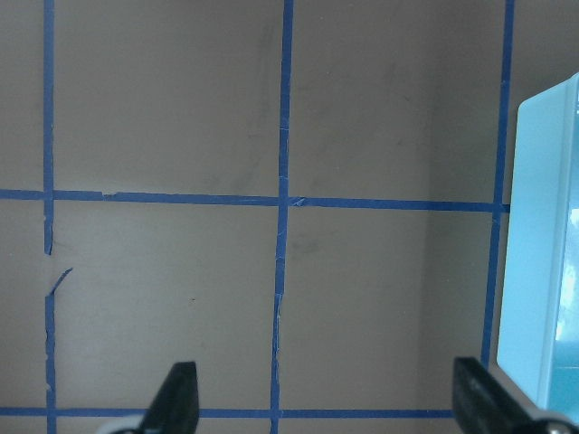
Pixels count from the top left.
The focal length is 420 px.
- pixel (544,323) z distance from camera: 38.6 centimeters
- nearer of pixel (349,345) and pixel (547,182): Pixel (547,182)
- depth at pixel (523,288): 42.7 centimeters
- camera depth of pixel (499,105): 44.9 centimeters
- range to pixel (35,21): 41.8 centimeters
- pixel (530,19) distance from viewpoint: 44.1 centimeters
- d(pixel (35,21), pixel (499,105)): 48.6 centimeters
